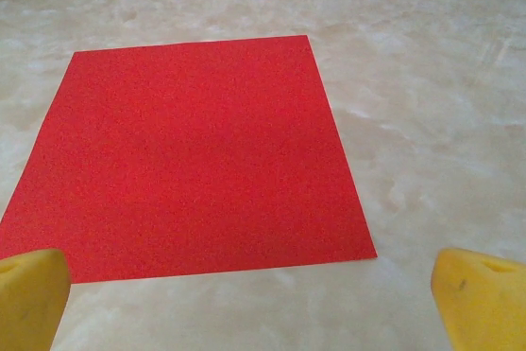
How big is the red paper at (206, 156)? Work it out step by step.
Real span ≈ 19.5 cm
Edges: (23, 171), (341, 146)
Apparent span = √((341 - 23)² + (171 - 146)²) = 319 px
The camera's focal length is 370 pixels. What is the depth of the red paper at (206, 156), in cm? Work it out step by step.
Distance from the camera = focal length · real span / apparent span = 370 · 19.5 / 319 = 22.6 cm
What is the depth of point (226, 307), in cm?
16.7
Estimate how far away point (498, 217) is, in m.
0.19
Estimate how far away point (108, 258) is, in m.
0.18
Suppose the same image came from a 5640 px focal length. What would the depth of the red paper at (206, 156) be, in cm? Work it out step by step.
Distance from the camera = focal length · real span / apparent span = 5640 · 19.5 / 319 = 344.8 cm
